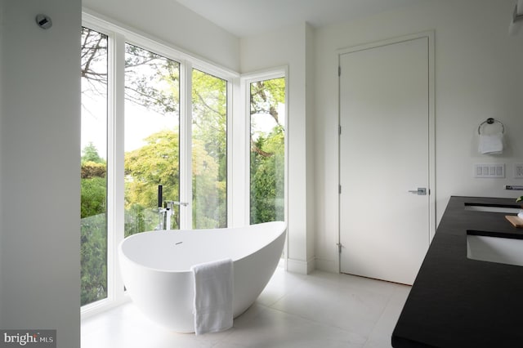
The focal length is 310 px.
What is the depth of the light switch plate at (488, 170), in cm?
265.0
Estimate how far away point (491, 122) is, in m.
2.646
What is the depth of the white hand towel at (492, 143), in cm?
256.6
